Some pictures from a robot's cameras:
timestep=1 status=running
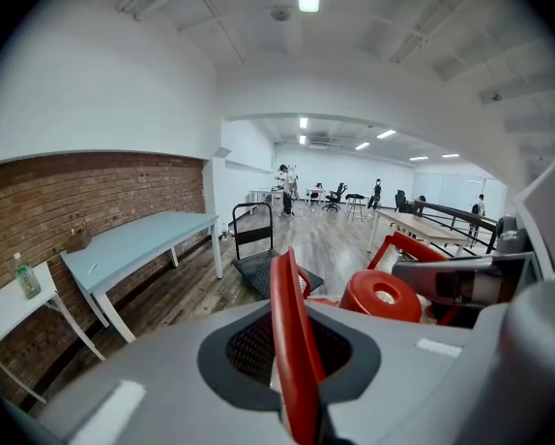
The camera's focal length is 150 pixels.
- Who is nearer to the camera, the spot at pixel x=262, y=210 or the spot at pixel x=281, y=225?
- the spot at pixel x=281, y=225
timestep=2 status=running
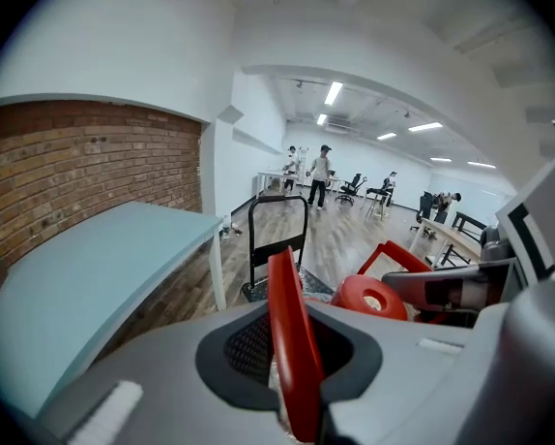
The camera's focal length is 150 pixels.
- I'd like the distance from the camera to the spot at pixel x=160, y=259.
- 36 cm
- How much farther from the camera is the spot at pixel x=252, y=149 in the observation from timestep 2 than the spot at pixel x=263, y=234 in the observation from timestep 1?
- 126 cm
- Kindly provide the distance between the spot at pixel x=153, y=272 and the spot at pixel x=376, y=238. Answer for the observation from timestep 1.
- 386 cm
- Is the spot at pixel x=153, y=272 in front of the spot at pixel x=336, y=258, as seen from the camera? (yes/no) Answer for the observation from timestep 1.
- yes
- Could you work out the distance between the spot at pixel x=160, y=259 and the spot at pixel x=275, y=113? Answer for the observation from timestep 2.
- 482 cm
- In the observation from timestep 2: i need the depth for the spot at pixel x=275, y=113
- 379 cm
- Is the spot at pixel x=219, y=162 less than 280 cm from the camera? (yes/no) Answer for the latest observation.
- yes
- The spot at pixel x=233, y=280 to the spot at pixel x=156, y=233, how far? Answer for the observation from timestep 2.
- 88 cm
